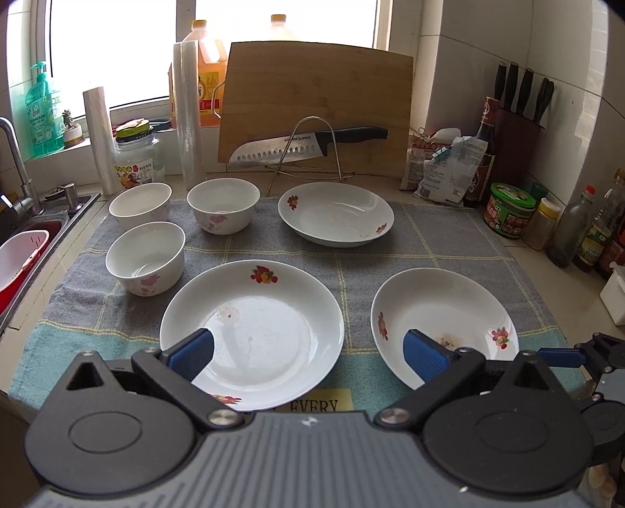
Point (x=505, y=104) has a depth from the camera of 481mm.
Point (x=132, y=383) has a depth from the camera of 81mm.
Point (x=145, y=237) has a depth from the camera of 354mm.
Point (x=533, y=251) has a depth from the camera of 458mm.
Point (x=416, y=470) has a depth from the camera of 42mm.
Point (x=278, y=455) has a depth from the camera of 48mm.
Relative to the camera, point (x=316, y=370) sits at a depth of 251mm.
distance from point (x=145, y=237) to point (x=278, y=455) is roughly 384mm
